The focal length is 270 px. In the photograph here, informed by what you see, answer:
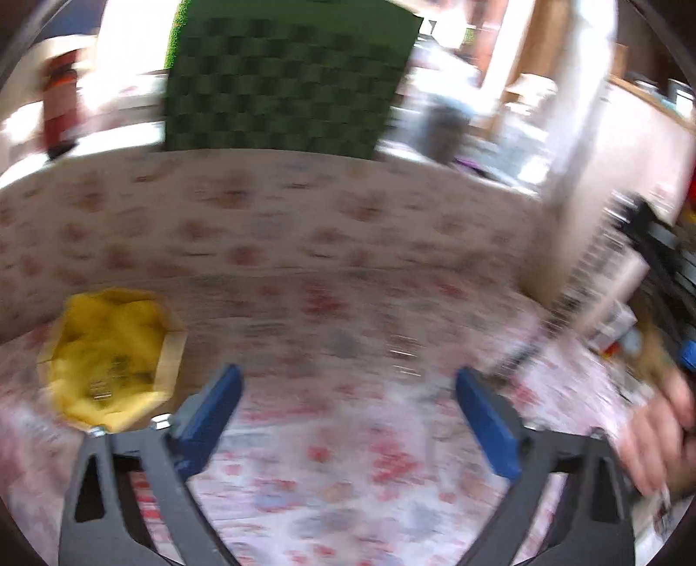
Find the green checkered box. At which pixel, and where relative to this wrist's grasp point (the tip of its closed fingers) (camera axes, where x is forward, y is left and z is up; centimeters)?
(283, 83), offset (-0.3, 3.9, 16.6)

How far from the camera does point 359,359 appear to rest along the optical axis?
0.225 metres

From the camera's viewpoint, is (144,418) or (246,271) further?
(246,271)

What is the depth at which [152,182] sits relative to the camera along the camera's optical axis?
15.6cm

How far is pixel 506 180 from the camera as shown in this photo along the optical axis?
347mm

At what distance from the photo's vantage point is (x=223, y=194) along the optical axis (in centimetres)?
19.4

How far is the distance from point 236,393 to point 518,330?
1.143 ft

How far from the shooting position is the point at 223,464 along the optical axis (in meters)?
0.130

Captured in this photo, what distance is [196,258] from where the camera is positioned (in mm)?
226

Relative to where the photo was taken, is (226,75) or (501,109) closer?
(226,75)

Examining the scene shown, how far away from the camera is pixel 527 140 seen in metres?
0.310

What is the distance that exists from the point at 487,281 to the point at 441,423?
0.263 m

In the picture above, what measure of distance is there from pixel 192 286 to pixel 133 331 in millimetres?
93

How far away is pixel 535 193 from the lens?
0.351m

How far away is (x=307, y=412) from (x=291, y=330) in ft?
0.255

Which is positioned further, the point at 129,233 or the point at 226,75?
the point at 129,233

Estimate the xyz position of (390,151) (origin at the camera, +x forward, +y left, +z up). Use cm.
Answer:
(23.3, -4.4, 13.6)

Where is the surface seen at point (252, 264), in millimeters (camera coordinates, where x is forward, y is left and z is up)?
(259, 96, 27)
